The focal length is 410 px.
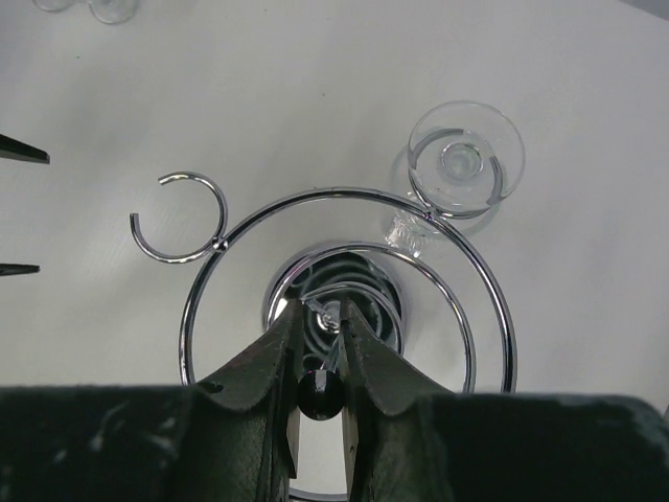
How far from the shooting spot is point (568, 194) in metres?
0.410

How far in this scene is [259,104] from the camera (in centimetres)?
43.7

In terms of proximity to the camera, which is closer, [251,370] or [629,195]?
[251,370]

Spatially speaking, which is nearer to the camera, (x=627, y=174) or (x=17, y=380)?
(x=627, y=174)

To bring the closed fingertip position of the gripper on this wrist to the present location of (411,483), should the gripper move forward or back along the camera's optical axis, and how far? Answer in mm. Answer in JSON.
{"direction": "back", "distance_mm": 107}

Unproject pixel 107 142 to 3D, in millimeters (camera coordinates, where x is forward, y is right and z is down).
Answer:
(447, -250, -123)

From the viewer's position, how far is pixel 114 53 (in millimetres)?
451

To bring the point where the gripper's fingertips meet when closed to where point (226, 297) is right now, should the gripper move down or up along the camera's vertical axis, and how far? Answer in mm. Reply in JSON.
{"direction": "down", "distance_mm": 25}

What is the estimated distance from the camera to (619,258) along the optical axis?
0.404 metres

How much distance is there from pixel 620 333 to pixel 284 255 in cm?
34.4

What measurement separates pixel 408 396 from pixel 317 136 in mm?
392

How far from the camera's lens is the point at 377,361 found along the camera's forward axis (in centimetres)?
9.0

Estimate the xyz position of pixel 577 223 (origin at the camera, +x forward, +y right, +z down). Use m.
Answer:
(0.408, 0.244, -0.031)

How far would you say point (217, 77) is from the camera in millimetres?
442

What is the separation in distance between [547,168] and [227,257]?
1.120 feet

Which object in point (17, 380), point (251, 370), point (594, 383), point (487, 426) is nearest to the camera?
point (487, 426)

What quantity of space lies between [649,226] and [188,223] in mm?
470

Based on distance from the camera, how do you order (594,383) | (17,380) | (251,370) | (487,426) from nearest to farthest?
1. (487,426)
2. (251,370)
3. (594,383)
4. (17,380)

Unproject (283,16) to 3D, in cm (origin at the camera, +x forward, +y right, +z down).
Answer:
(44.0, -5.5, -25.8)

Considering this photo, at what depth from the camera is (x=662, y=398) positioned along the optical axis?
395mm

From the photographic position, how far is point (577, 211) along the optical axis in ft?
1.340

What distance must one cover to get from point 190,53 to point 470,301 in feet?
1.311

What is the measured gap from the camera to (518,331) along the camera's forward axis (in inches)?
16.03

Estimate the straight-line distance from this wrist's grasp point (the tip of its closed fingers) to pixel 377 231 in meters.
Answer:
0.283

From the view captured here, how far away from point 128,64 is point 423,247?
381 mm

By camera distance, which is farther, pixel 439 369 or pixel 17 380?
pixel 17 380

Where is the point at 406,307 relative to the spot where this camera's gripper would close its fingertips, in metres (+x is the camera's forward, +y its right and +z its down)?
(0.266, 0.076, 0.034)
